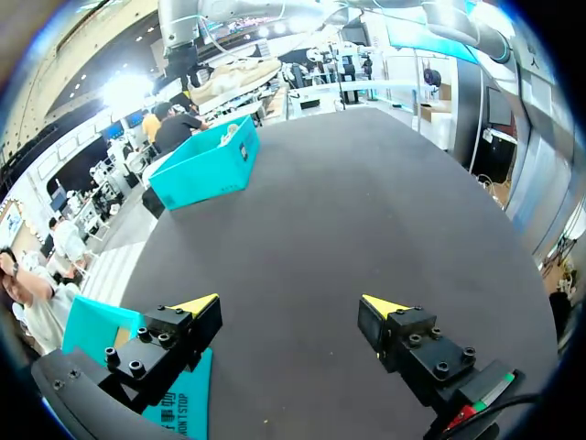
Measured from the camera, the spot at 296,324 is 241mm away.
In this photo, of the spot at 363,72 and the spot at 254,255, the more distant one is the spot at 363,72.
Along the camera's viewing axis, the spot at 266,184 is 511mm out.
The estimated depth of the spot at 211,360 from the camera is 217mm.
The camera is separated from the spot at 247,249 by 362mm.
